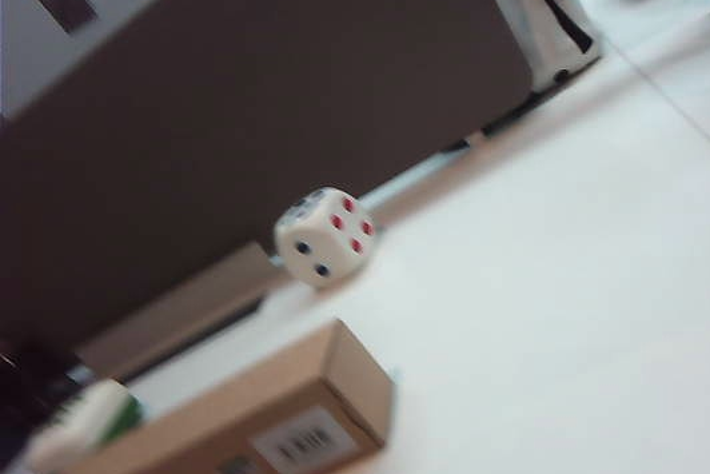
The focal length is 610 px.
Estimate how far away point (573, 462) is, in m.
0.298
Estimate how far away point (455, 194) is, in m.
0.695
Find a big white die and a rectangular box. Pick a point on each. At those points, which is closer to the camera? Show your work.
Big white die: pixel (324, 235), depth ≈ 63.3 cm
Rectangular box: pixel (307, 410), depth ≈ 38.0 cm
Compare the depths: 38.0 < 63.3
Answer: rectangular box
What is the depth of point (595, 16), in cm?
99.0
